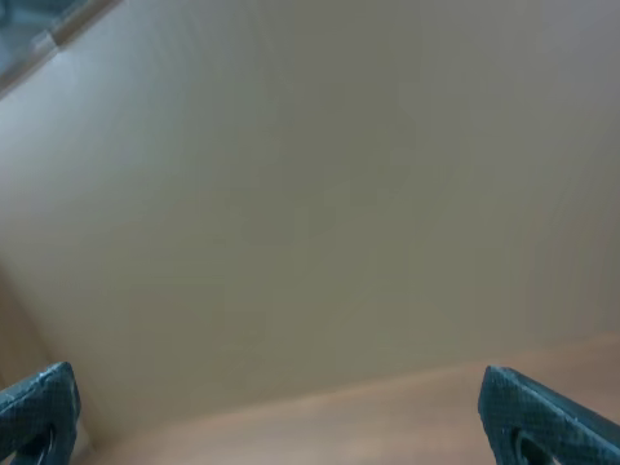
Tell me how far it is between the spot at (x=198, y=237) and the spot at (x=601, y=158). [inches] 23.8 inches.
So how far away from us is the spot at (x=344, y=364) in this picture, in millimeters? 730 millimeters.
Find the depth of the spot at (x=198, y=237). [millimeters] 738 millimeters.
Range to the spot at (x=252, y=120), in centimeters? 64.4 centimeters.
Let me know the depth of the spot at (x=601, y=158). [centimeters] 52.9 centimeters.
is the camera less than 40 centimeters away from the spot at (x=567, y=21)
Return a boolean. False
